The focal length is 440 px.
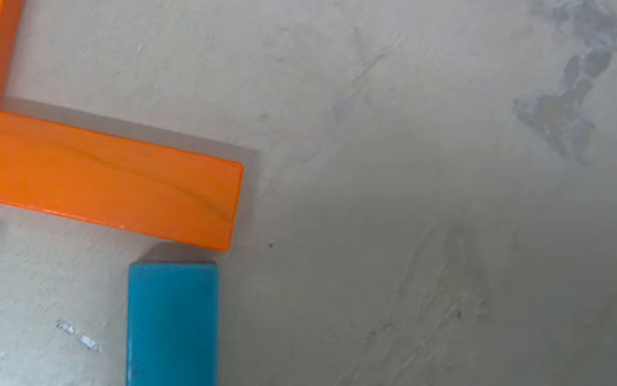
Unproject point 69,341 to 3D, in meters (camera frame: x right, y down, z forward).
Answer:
(-0.085, 0.050, 0.143)

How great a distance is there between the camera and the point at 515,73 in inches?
7.44

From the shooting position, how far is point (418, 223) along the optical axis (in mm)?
176

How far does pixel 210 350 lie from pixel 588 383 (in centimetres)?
13.9

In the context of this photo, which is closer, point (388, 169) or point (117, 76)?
point (117, 76)

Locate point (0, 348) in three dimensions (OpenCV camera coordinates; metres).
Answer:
(-0.109, 0.052, 0.137)

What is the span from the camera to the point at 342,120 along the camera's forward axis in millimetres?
171

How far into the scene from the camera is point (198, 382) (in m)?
0.14

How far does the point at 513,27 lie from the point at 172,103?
0.434 ft

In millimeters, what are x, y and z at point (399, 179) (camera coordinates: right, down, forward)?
(31, -4, 175)

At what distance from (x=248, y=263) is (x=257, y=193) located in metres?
0.02

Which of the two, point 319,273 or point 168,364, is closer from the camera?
point 168,364

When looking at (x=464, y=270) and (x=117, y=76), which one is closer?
(x=117, y=76)

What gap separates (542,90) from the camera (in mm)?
191

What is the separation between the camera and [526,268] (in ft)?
0.61

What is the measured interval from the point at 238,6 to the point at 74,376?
140mm

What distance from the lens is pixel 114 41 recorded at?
0.15 meters

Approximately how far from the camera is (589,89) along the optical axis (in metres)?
0.20

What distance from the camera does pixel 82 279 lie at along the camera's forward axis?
145 mm

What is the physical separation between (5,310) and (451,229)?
0.541 feet

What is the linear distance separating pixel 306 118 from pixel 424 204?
53 mm
